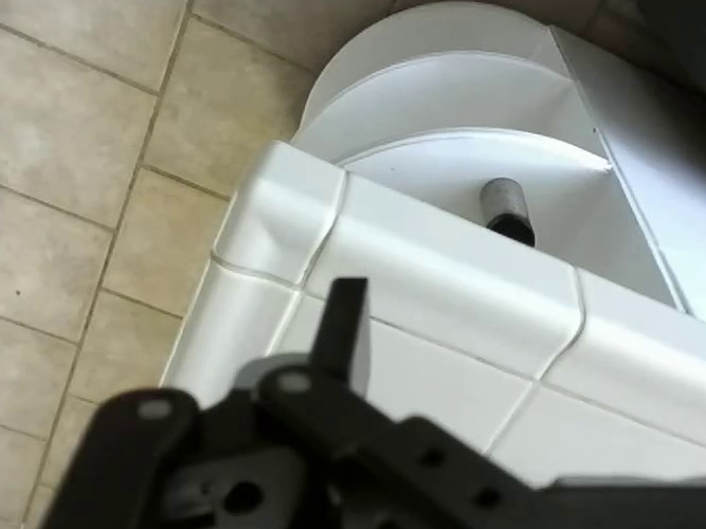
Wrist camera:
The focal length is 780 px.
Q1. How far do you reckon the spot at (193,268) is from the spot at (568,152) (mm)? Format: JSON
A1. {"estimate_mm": 1024}

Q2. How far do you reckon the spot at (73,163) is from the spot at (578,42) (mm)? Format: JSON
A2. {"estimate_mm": 947}

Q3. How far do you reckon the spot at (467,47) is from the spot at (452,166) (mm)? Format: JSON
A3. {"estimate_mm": 324}

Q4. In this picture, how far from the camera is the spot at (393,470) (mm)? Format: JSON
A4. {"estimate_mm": 89}

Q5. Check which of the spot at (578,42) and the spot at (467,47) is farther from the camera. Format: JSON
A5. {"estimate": "spot at (578,42)"}

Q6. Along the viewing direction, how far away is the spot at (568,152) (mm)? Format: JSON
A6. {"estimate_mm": 740}

